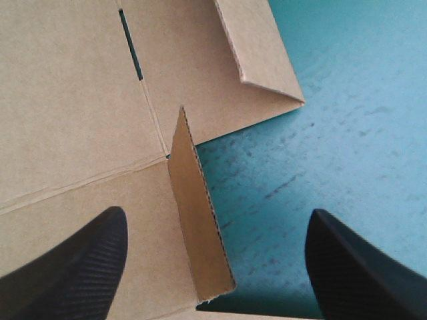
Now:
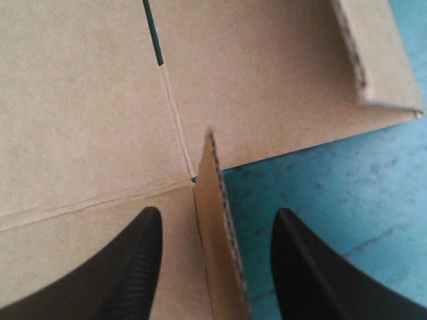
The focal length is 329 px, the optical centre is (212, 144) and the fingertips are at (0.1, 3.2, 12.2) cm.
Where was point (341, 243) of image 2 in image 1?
[266, 188]
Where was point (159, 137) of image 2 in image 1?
[141, 129]
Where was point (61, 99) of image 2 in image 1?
[64, 106]
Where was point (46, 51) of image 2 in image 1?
[51, 72]
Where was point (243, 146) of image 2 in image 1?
[200, 131]
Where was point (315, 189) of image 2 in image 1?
[248, 156]
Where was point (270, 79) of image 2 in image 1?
[216, 86]
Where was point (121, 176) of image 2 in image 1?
[114, 158]
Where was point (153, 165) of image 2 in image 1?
[137, 149]
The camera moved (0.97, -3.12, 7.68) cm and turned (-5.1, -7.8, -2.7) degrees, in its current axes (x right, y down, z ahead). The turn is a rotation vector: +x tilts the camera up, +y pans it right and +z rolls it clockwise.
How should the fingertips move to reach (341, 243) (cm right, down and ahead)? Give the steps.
Match in image 1: (266, 188)
Lens distortion: small
With the camera's turn undone = (266, 188) rotated by (5.1, 7.8, 2.7) degrees = (311, 163)
Shift in y = 163 - 243 = -80 px
Pixels from centre = 163 - 144 = 19 px
Depth = (focal length * move down - pixels from centre * move ahead) / shift = (329 * (-3.12) - 19 * 7.68) / (-80) = (-1026.48 - 145.92) / (-80) = -1172.4 / (-80) = 14.7 cm
Right of the camera = (x - centre x) * depth / focal length = (341 - 212) * 14.7 / 329 = 5.8 cm
Down from the camera = (y - centre y) * depth / focal length = (243 - 144) * 14.7 / 329 = 4.4 cm
From the fingertips = (right, down, depth) - fingertips = (5.8, 4.4, 14.7) - (0.1, 3.2, 12.2) = (5.7, 1.2, 2.5) cm
Between the fingers? no
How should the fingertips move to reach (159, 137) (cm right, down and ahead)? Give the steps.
Match in image 1: (141, 129)
Lens distortion: small
With the camera's turn undone = (141, 129) rotated by (5.1, 7.8, 2.7) degrees = (188, 98)
Shift in y = 98 - 137 = -39 px
Pixels from centre = 98 - 144 = -46 px
Depth = (focal length * move down - pixels from centre * move ahead) / shift = (329 * (-3.12) - (-46) * 7.68) / (-39) = (-1026.48 - (-353.28)) / (-39) = -673.2 / (-39) = 17.3 cm
Right of the camera = (x - centre x) * depth / focal length = (159 - 212) * 17.3 / 329 = -2.8 cm
Down from the camera = (y - centre y) * depth / focal length = (137 - 144) * 17.3 / 329 = -0.4 cm
From the fingertips = (right, down, depth) - fingertips = (-2.8, -0.4, 17.3) - (0.1, 3.2, 12.2) = (-2.9, -3.6, 5.1) cm
Between the fingers? no
